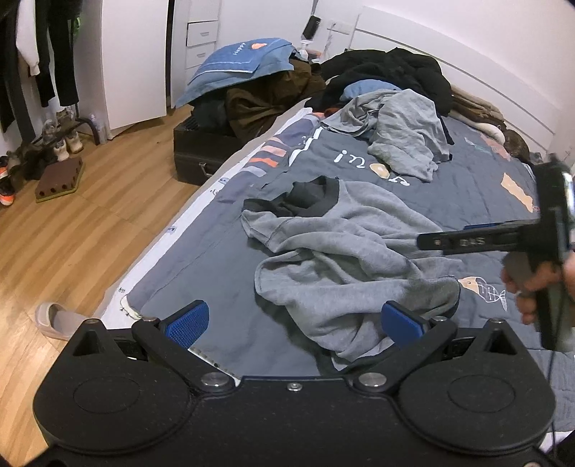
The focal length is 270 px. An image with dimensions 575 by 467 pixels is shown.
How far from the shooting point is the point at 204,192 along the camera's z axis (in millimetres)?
502

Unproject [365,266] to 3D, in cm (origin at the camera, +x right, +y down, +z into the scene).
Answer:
(7.9, 3.1, 31.1)

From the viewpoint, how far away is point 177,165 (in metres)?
1.067

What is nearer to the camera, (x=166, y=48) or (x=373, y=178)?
(x=373, y=178)

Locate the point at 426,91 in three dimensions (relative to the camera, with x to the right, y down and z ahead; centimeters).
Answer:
(71.2, -81.8, 121.2)

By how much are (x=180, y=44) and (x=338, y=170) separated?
165.7 cm

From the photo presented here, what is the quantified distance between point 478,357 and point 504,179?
1.184 metres

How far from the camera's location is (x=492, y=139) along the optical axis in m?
1.227

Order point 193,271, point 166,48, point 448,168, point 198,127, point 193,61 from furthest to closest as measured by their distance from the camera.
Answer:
point 193,61 → point 166,48 → point 198,127 → point 448,168 → point 193,271

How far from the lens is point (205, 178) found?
1.084 m

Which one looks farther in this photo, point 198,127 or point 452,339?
point 198,127

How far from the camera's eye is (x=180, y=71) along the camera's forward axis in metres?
1.494

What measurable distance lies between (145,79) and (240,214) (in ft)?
4.471

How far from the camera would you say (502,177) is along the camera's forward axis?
2.858 feet

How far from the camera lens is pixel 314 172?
558mm

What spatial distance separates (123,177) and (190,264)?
1059 mm

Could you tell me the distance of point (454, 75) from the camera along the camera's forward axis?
1.328 metres

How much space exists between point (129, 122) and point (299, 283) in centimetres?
156.8

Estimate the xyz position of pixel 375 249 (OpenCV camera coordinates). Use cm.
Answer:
(9.1, 1.1, 31.1)

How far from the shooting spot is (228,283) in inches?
13.89

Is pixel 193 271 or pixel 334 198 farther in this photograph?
pixel 334 198

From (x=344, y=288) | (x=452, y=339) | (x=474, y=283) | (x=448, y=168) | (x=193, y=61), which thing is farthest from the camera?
(x=193, y=61)

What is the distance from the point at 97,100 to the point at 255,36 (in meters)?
1.247
